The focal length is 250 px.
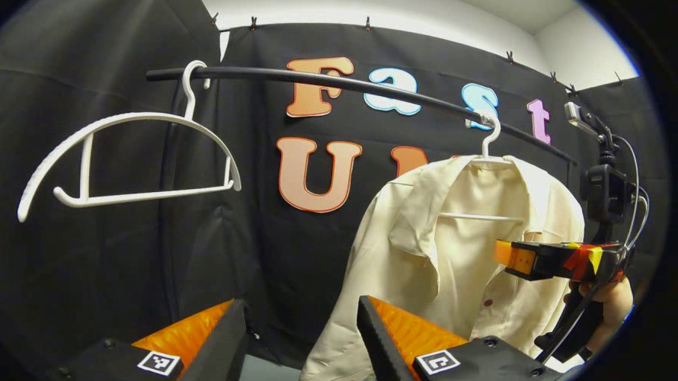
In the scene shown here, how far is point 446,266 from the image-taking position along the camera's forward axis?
1.152 feet

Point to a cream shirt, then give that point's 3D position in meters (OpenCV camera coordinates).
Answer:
[462, 257], at (0.202, 0.120, 0.344)

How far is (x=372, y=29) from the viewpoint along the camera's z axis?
90.7cm

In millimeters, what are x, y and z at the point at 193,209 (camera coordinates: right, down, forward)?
(-510, 79, 744)

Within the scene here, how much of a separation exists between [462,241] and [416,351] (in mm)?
317

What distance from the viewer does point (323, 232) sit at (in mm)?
943

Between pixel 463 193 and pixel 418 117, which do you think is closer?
pixel 463 193

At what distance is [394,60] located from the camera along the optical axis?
91.2cm

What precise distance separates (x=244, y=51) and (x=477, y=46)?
119.7cm

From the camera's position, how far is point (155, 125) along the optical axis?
50.1cm

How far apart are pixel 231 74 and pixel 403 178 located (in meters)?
0.33

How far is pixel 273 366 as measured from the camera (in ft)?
3.16

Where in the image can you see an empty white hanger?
(119, 158)

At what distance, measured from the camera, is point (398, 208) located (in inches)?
16.18

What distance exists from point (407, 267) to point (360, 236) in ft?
0.36

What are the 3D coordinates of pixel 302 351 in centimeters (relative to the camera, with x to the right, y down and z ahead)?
(-14.9, 94.9, 99.3)

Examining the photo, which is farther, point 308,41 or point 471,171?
point 308,41

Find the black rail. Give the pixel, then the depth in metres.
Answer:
[346, 86], 0.281 metres

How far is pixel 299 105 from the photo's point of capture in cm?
90.7
